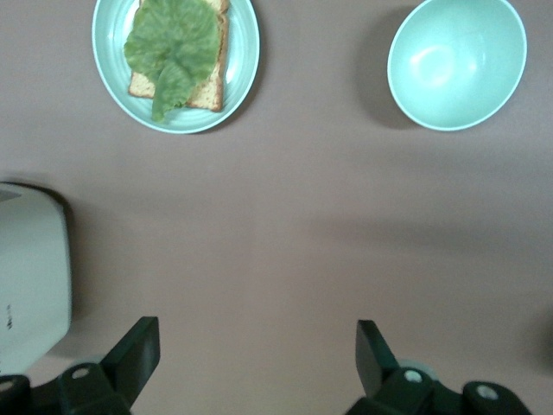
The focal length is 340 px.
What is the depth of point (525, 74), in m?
0.384
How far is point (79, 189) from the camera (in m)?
0.472
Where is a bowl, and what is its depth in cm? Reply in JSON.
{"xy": [458, 55], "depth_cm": 37.3}
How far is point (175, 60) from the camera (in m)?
0.380
